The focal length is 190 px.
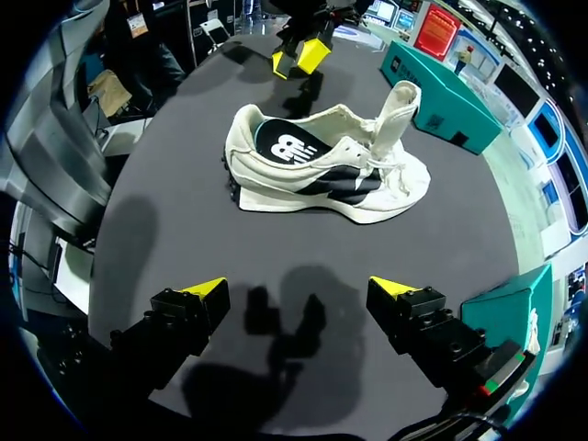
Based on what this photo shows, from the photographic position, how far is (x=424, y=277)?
23.1 centimetres

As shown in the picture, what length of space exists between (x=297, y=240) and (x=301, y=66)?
207 mm

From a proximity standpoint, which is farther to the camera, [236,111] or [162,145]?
[236,111]

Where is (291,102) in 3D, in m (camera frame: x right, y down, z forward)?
(-0.013, -0.224, 0.357)

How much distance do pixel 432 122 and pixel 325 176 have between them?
0.382m

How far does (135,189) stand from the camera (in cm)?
23.8

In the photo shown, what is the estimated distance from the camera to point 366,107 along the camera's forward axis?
0.385 m

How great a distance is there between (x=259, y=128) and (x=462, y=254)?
1.250 feet

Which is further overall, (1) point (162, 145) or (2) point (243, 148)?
(1) point (162, 145)

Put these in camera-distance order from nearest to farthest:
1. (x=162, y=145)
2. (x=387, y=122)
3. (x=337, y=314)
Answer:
(x=387, y=122) → (x=337, y=314) → (x=162, y=145)

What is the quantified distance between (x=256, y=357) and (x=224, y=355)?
38 mm

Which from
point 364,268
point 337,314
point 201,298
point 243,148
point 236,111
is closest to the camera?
point 201,298

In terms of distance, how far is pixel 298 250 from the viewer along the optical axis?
0.233 meters

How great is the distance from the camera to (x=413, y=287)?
8.80 inches

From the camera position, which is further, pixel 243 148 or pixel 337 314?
pixel 337 314

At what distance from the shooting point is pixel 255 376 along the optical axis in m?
0.160

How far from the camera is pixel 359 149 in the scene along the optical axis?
0.173 metres

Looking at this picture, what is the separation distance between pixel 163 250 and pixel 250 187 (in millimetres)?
145

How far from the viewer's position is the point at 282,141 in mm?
205

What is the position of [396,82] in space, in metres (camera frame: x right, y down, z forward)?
(0.302, -0.397, 0.447)

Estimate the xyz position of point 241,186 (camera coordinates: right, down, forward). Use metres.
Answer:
(-0.068, -0.029, 0.224)

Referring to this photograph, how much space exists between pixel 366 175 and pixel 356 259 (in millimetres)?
106

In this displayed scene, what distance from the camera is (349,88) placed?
41.7 cm
